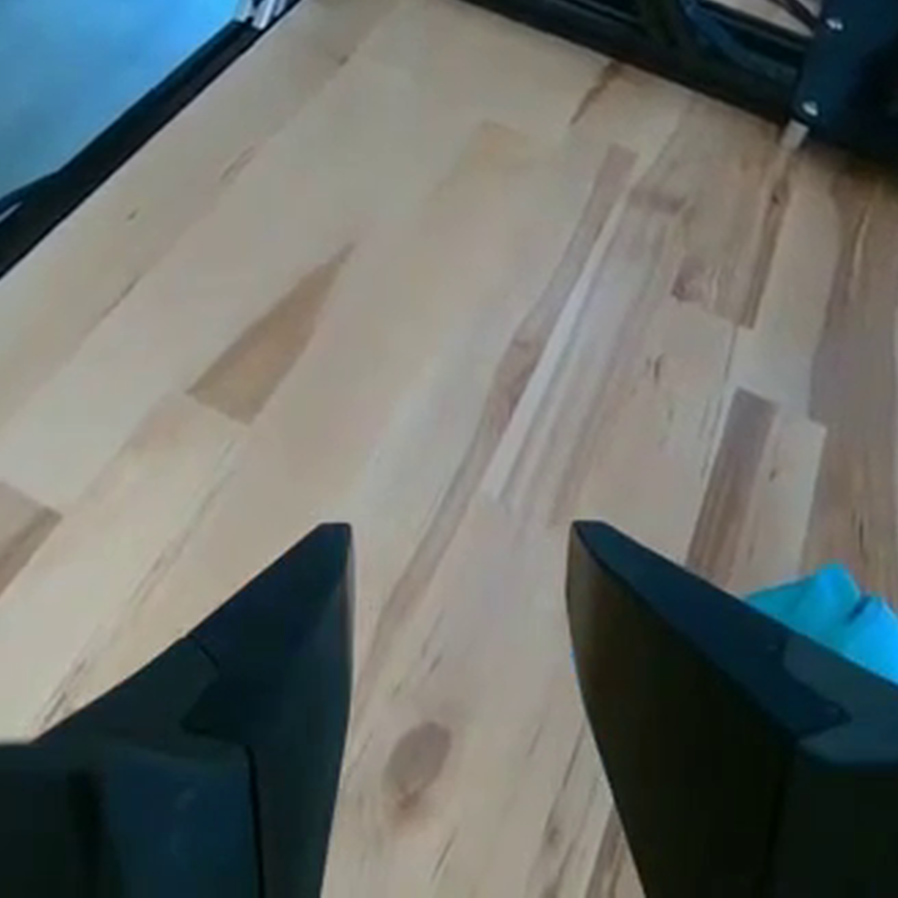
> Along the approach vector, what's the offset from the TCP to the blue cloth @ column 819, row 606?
18.7 centimetres
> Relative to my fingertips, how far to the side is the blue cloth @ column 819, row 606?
Right 15.0 centimetres
